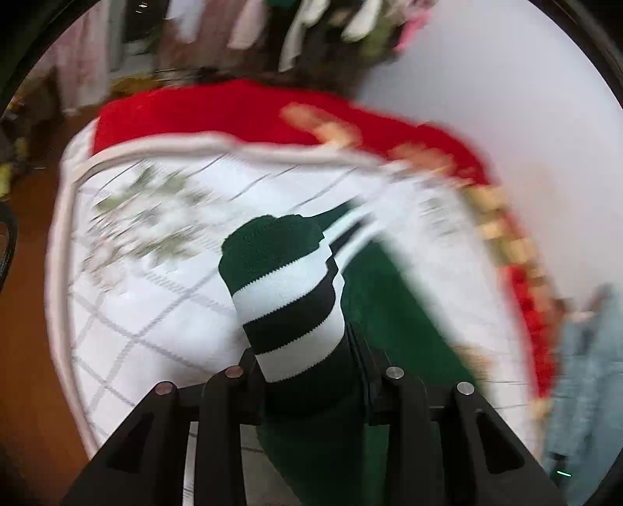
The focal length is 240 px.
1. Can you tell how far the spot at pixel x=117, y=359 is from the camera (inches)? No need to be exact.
About 5in.
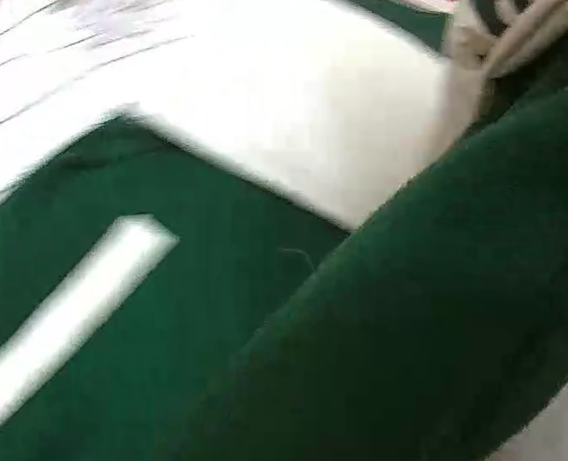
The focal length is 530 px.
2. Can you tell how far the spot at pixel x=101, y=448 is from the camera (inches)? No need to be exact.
About 9in.
